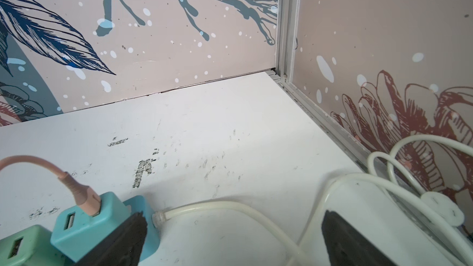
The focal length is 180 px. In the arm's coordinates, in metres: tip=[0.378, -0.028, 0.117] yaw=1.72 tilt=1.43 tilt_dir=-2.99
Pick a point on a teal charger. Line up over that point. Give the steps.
Teal charger: at (88, 218)
Spot straight below the gripper: below the image
Gap right in the image ≈ -0.111 m
Gap up in the image ≈ 0.021 m
Image right, in the arm's axes = (cos(yaw), sin(yaw)) = (cos(1.72), sin(1.72)) = (-0.149, 0.989)
Image up, in the arm's axes = (-sin(yaw), cos(yaw)) = (-0.989, -0.149)
Move = gap right × image right + gap up × image up = -0.111 × (-0.149, 0.989) + 0.021 × (-0.989, -0.149) = (-0.004, -0.113) m
New position = tip + move = (0.378, -0.028) + (-0.004, -0.113) = (0.374, -0.141) m
Length of the move = √((-0.004)² + (-0.113)²) = 0.113 m
Lined up before moving (within 0.02 m)? 0.113 ≥ 0.02, so no
